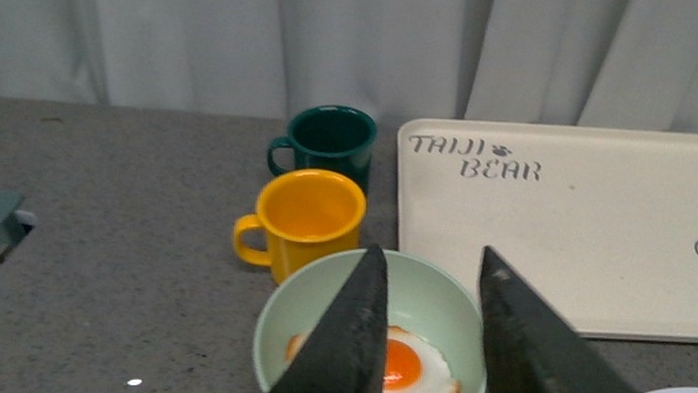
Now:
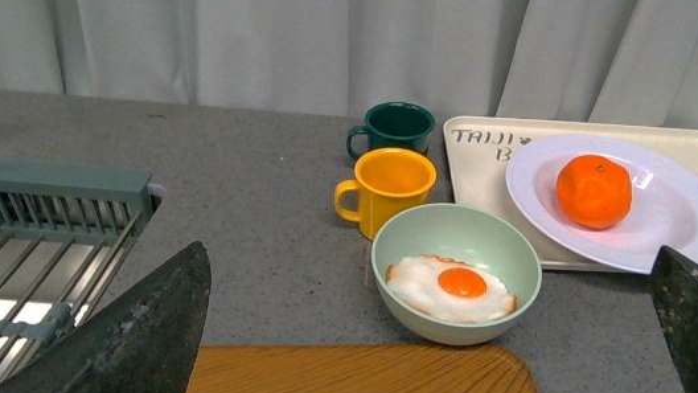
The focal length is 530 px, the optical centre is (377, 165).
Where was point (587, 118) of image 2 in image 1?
[576, 121]
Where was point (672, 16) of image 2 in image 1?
out of view
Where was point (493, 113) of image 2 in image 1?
[461, 114]
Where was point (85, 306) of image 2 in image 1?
out of view
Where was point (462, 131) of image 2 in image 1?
[422, 137]
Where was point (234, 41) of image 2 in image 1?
[141, 29]
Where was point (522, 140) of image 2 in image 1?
[495, 149]
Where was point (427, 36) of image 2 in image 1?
[376, 21]
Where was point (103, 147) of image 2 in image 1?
out of view
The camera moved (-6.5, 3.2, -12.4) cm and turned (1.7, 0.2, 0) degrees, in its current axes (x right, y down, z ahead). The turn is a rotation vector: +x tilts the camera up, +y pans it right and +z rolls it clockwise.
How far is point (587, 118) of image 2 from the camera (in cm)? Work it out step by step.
Match in image 1: (576, 121)
Lens distortion: small
Without the rotation = (576, 121) rotated by (-1.7, -0.2, 0) degrees = (573, 137)
Shift in y = 137 − 118 = 19 px
Pixels from centre = 137 − 165 = -28 px
Depth = (focal length × move down − pixels from centre × move ahead) ÷ shift = (530 × 3.2 − (-28) × (-12.4)) ÷ 19 = (1696 − 347.2) ÷ 19 = 1348.8 ÷ 19 = 71.0 cm
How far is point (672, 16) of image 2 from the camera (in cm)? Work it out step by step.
Match in image 1: out of view, so can't triangulate
Depth ≈ 60.9 cm
